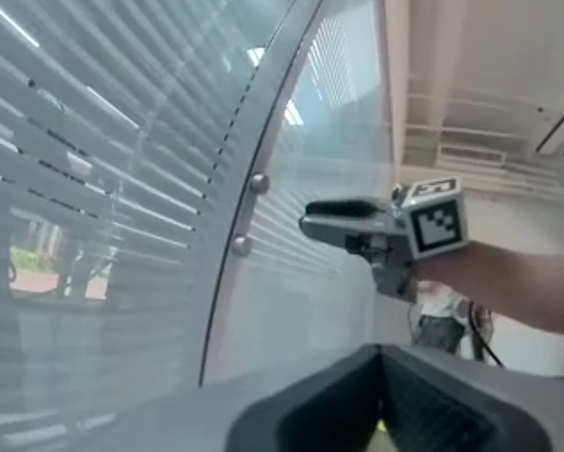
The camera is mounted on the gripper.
**Between point 257,82 and point 499,111, which is at greater depth? Answer in a sentence.**
Checking point 257,82 against point 499,111, the farther from the camera turns out to be point 499,111.

**Not the pixel distance, the real one: how far is point 499,111 from point 257,82? Answer in a sentence.**
The vector from point 499,111 to point 257,82 has a length of 143.9 in.

**From this vantage point, how far off is point 346,145? Answer in a sentence.**
Point 346,145 lies at roughly 35.7 in from the camera.

**Give me the difference in range between point 465,93 and point 477,45, the first being farther. Answer in a sentence.**
The depth of point 465,93 exceeds that of point 477,45 by 24.9 in.

**Compute the depth of point 271,294 in camera coordinates. Answer in a sentence.**
As far as I can tell, point 271,294 is 21.4 in from the camera.

**Please tell me the depth of point 500,287 as seen from the camera. Answer in a sentence.**
Along the camera's viewing axis, point 500,287 is 9.8 in out.

